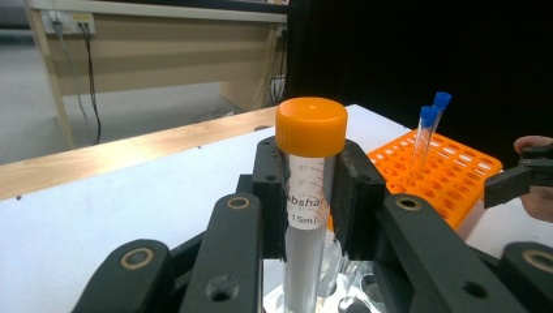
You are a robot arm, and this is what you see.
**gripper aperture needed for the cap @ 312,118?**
about 2.2 cm

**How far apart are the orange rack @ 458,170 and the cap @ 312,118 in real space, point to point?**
about 35.2 cm

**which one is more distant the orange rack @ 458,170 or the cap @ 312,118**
the orange rack

